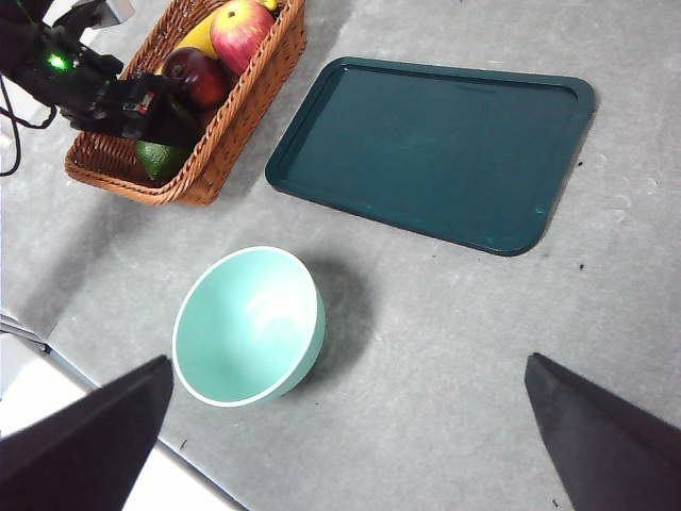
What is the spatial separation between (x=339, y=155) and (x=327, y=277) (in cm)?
12.2

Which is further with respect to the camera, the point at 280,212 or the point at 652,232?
the point at 280,212

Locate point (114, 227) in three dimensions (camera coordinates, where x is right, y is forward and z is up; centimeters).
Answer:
(-26.0, 53.4, 3.0)

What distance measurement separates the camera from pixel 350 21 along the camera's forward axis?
0.532 meters

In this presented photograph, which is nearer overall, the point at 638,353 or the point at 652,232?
the point at 638,353

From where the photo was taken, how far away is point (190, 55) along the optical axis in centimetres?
49.3

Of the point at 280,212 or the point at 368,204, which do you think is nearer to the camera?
the point at 368,204

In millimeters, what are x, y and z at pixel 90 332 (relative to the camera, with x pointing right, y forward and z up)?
(-255, 477, -78)

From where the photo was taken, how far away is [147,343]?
17.53 inches

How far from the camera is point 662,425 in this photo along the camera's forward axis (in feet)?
0.279

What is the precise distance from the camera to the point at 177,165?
1.609 ft

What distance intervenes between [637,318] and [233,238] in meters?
0.338

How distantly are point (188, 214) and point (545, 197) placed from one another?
34.3 cm

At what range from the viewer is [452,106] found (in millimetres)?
425

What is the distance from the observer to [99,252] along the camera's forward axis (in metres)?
0.525

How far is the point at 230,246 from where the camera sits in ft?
1.507

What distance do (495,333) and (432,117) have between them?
20.4 centimetres

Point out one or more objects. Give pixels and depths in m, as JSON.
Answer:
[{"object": "avocado", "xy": [161, 161], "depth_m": 0.483}]
